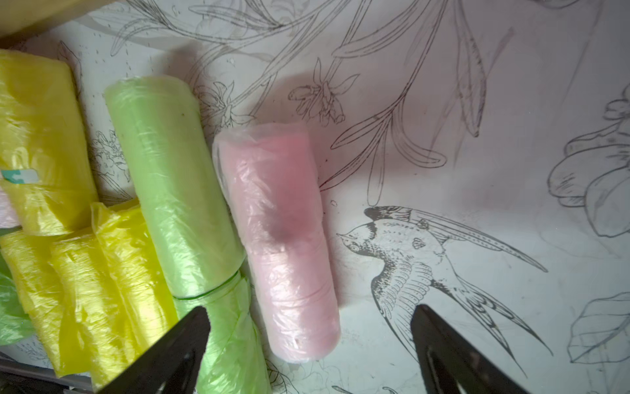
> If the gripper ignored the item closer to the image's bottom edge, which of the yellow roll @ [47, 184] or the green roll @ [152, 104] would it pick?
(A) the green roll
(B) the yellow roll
A
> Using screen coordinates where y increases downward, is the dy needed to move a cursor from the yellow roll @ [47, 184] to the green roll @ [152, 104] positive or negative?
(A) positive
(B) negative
B
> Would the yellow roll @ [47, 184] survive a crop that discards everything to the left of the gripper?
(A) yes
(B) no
B
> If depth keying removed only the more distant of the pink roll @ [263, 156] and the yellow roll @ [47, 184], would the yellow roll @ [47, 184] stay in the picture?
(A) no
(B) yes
A
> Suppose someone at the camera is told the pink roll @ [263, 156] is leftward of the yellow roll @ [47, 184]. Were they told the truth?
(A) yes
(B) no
B
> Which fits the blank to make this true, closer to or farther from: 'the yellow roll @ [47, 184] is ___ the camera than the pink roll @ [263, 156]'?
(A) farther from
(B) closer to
A
